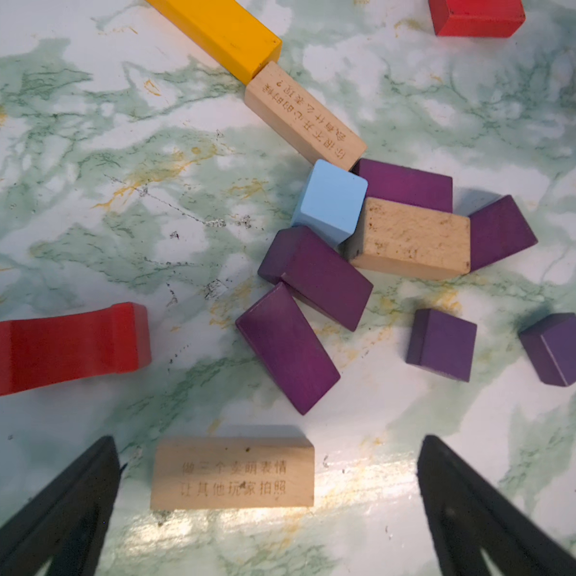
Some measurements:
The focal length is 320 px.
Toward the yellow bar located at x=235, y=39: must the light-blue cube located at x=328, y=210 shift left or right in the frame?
left
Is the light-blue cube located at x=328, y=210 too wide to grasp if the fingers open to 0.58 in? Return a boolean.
True
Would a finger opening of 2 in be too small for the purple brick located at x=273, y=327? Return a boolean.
False
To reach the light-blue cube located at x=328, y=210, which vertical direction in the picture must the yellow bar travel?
down
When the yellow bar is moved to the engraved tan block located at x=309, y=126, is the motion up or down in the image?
down
